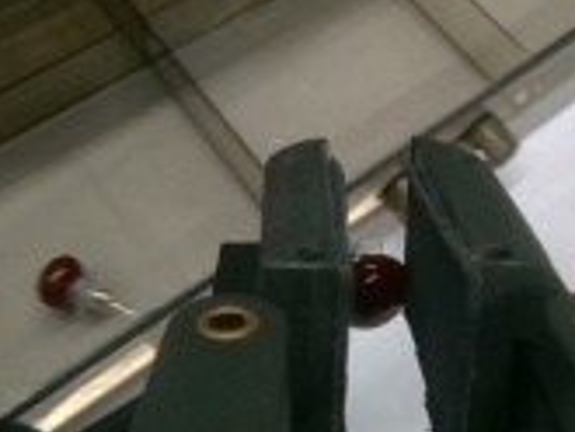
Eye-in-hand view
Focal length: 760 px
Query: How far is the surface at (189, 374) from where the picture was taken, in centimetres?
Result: about 6.3 centimetres
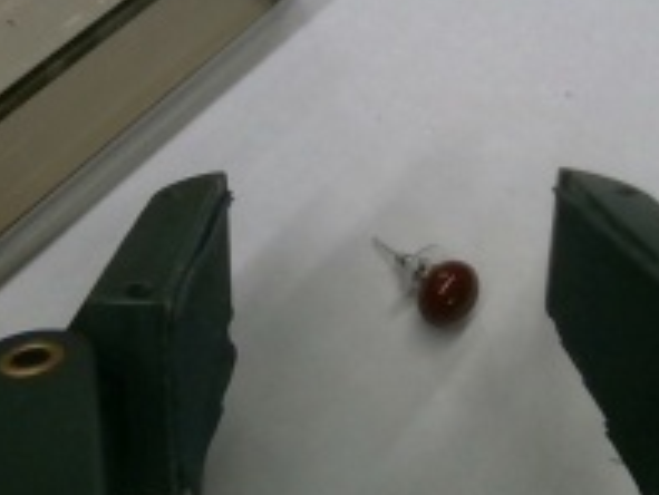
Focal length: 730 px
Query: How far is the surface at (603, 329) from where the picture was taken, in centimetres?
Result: about 8.3 centimetres
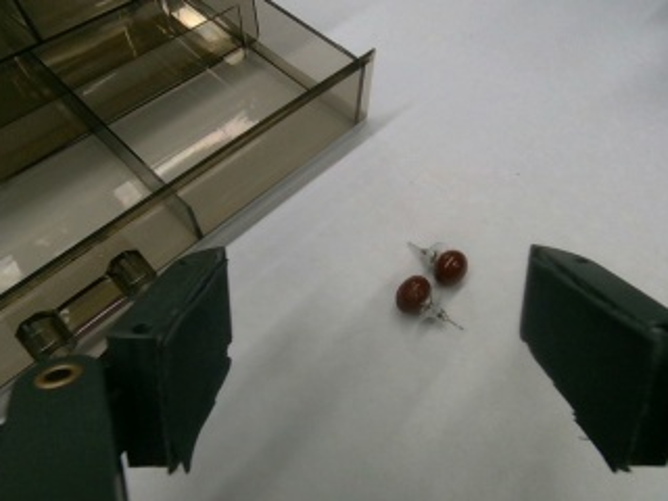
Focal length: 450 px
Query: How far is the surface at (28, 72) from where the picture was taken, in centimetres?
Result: about 13.7 centimetres
